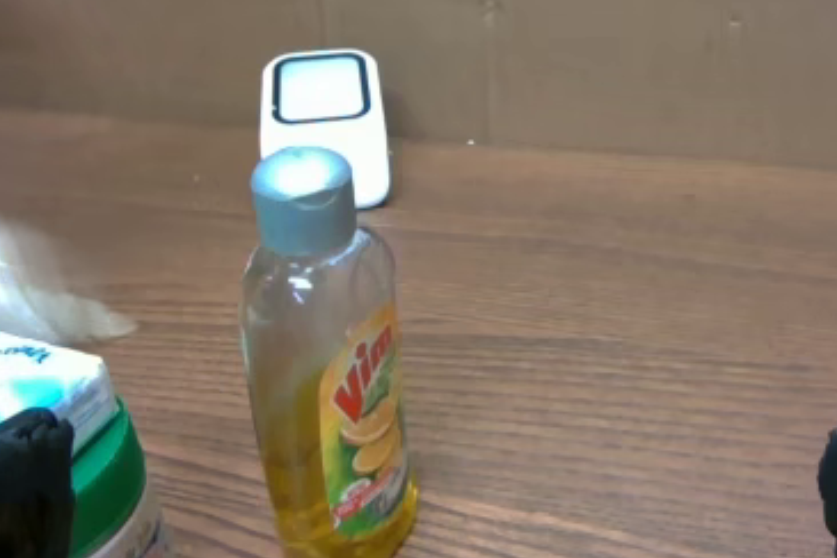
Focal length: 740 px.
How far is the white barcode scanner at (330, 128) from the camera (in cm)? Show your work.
Real size ≈ 8.9 cm
Edge pixels: (261, 128), (385, 128)
Size in the image = 385 - 261 = 124 px
Depth = focal length × real size / size in the image = 740 × 8.9 / 124 = 53.1 cm
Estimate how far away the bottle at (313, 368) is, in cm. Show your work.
Real size ≈ 5.0 cm
Edge pixels: (248, 375), (398, 359)
Size in the image = √((398 - 248)² + (375 - 359)²) = 151 px
Depth = focal length × real size / size in the image = 740 × 5.0 / 151 = 24.5 cm
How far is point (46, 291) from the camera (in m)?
0.46
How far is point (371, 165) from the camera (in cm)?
53.7
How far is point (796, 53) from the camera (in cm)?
55.6
